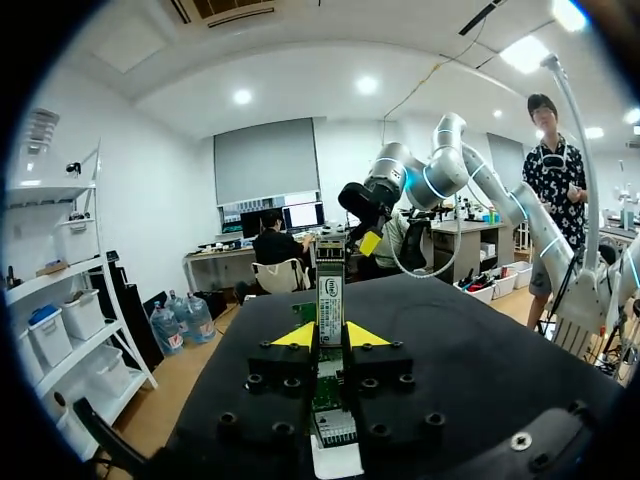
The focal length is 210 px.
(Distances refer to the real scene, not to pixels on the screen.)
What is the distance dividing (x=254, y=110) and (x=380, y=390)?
3.120 meters

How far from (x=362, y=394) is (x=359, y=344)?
0.029 m

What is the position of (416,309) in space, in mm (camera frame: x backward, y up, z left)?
(-503, -171, -227)

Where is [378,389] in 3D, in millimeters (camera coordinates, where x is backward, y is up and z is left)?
(-64, -54, -18)

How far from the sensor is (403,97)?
225.1 cm

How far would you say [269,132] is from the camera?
292.4cm

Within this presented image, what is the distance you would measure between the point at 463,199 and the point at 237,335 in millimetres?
3265

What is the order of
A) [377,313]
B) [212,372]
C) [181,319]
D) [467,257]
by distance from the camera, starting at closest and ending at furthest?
[212,372]
[377,313]
[181,319]
[467,257]

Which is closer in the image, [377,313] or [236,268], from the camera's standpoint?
[377,313]

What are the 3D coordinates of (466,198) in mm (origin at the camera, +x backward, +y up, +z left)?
(-2635, 693, -2051)

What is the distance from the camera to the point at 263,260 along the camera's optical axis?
1898 millimetres

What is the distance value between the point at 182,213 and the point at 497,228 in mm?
3984

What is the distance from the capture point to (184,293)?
2240 mm

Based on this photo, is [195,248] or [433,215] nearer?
[433,215]

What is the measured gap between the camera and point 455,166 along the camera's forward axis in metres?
0.399

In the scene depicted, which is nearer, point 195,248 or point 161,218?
point 161,218

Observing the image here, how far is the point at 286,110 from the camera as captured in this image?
2.507 meters

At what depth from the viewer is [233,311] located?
233.8 centimetres

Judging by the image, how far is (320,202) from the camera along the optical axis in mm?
2934

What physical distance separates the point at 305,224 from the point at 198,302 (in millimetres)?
1765

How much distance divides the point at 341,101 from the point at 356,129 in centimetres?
64.1

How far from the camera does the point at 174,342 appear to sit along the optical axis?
135.1 centimetres

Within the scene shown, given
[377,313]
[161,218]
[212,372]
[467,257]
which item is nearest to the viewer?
[212,372]
